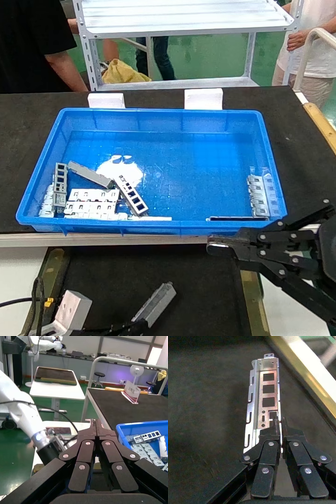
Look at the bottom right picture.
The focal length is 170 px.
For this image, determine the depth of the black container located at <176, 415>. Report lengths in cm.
25 cm
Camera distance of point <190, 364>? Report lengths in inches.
12 in
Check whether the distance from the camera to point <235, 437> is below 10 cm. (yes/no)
no
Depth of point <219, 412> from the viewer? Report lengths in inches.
11 in
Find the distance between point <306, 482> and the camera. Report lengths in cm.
8 cm
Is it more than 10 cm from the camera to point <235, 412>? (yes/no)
yes
